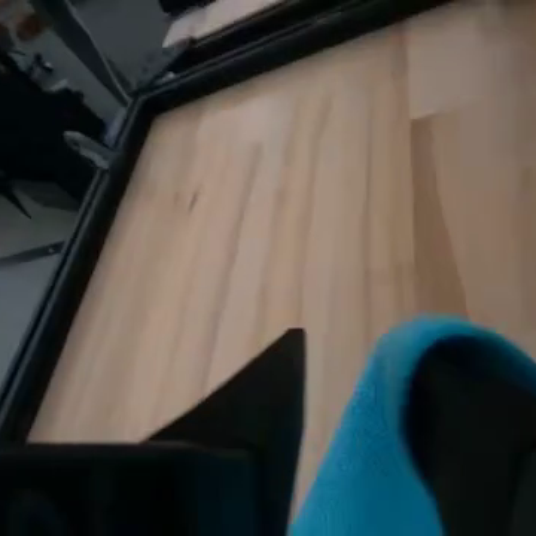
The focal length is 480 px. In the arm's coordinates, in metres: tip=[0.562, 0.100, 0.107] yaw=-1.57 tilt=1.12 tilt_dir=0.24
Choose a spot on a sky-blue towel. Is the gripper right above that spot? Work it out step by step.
Sky-blue towel: at (395, 390)
Going straight down, the gripper lands at: (468, 482)
Gap right in the image ≈ 0.005 m (as if seen from straight overhead; perspective puts the point's pixel left of the landing spot)
Gap up in the image ≈ -0.008 m (as if seen from straight overhead; perspective puts the point's pixel above the landing spot)
Image right, in the arm's axes = (cos(yaw), sin(yaw)) = (cos(-1.57), sin(-1.57)) = (0.001, -1.000)
Image up, in the arm's axes = (-sin(yaw), cos(yaw)) = (1.000, 0.001)
Move = gap right * image right + gap up * image up = 0.005 * (0.001, -1.000) + (-0.008) * (1.000, 0.001) = (-0.008, -0.005) m
Goal = tip + move = (0.562, 0.100) + (-0.008, -0.005) = (0.554, 0.095) m
Distance to move = sqrt((-0.008)^2 + (-0.005)^2) = 0.009 m
Lined up (within 0.02 m)? 0.009 < 0.02, so yes
